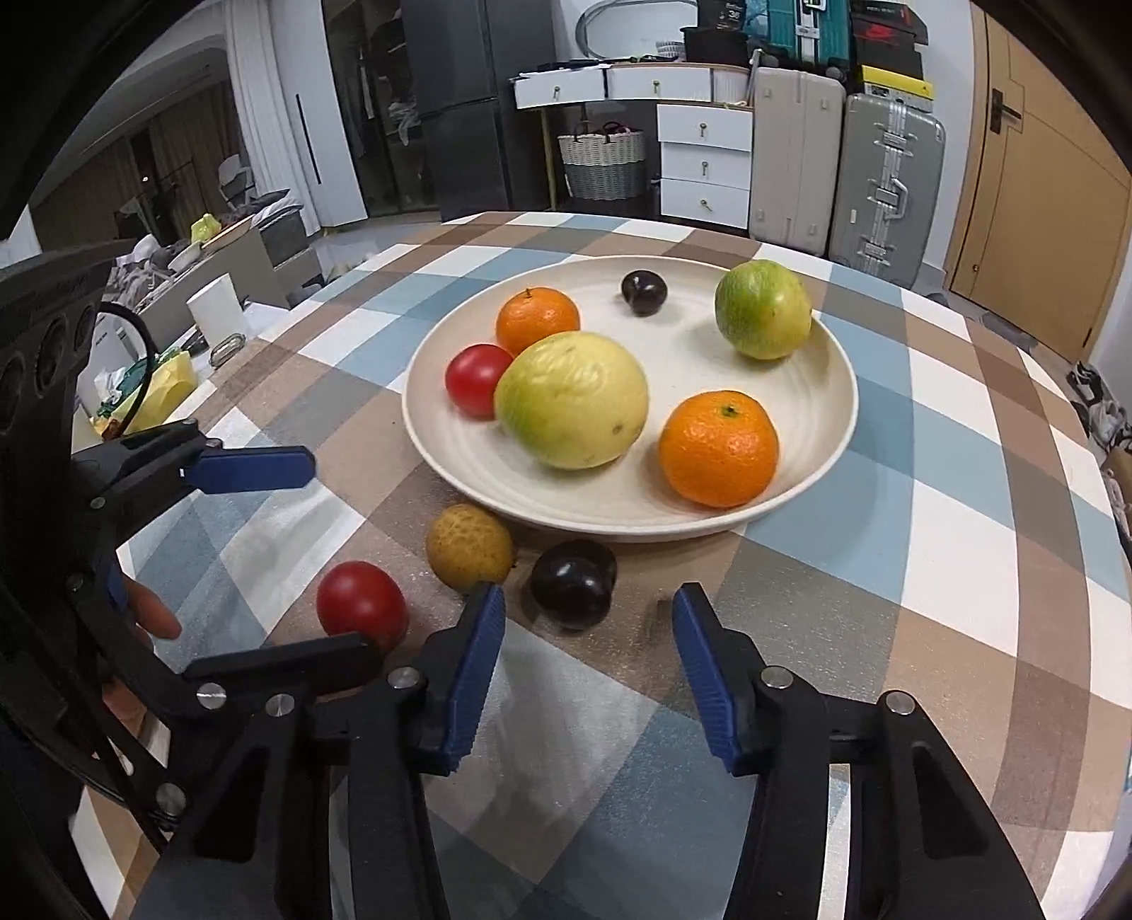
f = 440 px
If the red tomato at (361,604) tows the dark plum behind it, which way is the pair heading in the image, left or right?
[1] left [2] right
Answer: 1
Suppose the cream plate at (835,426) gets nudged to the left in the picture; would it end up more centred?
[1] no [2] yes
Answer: 2
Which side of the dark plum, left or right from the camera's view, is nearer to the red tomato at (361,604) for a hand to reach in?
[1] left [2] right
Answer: 1
